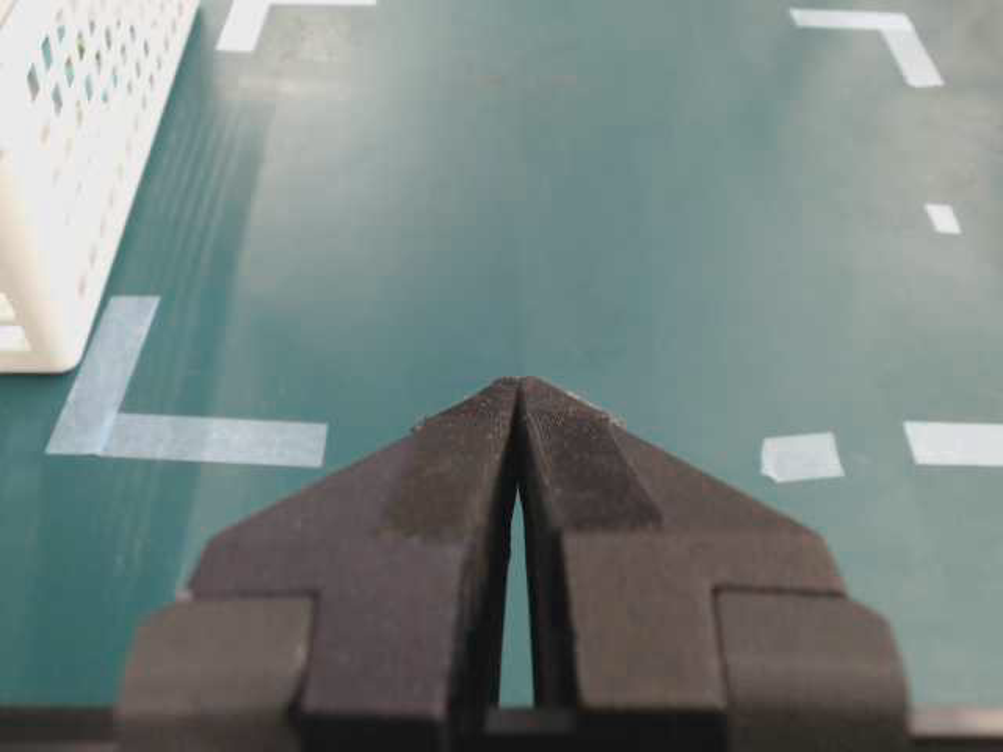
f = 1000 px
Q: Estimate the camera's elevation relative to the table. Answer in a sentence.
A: The camera is at 25.9 cm.
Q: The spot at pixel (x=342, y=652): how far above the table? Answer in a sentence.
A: Its height is 20.4 cm.
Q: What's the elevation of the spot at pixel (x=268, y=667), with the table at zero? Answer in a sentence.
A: It's 20.4 cm up.
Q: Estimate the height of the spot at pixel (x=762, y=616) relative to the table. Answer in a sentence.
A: Its height is 20.5 cm.
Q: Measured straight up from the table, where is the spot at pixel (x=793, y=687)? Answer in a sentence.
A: It's 20.6 cm up.
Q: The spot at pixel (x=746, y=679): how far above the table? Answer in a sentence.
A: It's 20.6 cm up.
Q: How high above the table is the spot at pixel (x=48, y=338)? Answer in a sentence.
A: It's 2.0 cm up.
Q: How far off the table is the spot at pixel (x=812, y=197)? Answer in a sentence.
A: Its height is 0.0 cm.
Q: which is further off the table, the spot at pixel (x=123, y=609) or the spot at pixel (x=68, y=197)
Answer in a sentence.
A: The spot at pixel (x=68, y=197) is higher.
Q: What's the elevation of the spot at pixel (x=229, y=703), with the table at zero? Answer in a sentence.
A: It's 20.4 cm up.
